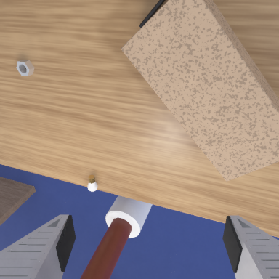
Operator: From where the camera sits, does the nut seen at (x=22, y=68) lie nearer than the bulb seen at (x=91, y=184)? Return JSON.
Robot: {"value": true}
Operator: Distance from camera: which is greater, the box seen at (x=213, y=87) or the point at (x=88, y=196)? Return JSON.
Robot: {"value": "point at (x=88, y=196)"}
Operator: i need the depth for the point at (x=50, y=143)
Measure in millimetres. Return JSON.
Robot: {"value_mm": 552}
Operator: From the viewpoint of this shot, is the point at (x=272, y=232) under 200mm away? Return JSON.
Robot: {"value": false}
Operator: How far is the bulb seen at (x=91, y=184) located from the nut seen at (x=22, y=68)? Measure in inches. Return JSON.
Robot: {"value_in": 10.6}
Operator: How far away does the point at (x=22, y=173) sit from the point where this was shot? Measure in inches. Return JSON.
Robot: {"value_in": 90.4}
